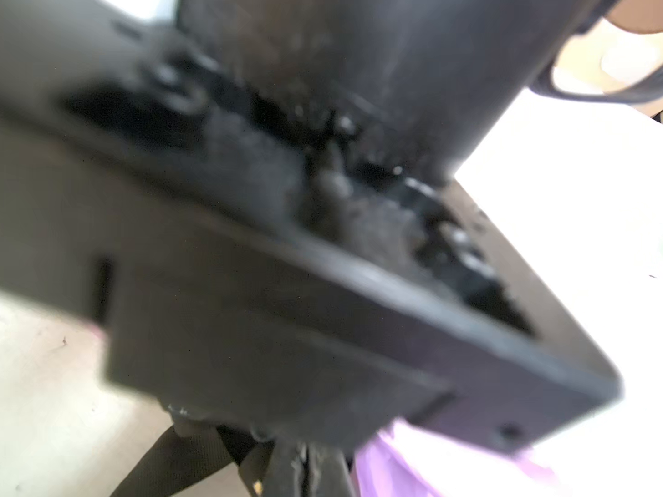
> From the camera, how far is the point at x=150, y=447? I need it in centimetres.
approx. 13.0 cm
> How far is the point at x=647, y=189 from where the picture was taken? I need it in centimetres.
approx. 33.8 cm
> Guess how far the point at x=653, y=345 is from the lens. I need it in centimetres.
approx. 23.4 cm
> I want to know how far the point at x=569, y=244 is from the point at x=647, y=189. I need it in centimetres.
approx. 15.7 cm
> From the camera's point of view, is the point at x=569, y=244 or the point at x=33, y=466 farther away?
the point at x=569, y=244
